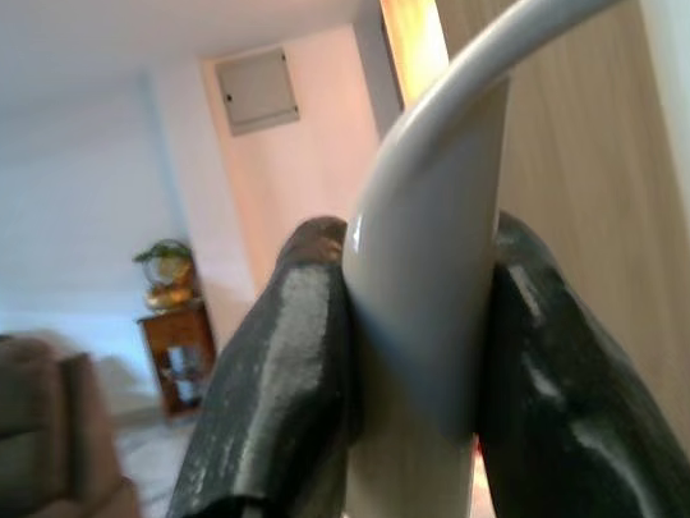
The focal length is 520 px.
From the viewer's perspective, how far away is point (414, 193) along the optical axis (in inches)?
2.39

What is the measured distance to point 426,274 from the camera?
0.064 meters

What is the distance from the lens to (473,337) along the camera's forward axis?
6.8 cm

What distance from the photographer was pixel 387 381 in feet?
0.231

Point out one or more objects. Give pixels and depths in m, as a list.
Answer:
- broom (426, 313): 0.066 m

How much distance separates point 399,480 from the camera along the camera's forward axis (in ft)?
0.260

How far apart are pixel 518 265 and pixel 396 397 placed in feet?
0.080

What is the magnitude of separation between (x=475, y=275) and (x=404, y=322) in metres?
0.011

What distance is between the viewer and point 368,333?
0.068m

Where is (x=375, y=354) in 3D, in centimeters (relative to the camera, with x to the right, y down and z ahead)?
(0.4, 1.3, 6.9)

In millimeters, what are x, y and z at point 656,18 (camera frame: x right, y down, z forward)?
(643, -497, 1030)

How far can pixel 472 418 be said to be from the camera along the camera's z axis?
75mm

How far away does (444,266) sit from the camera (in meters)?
0.063
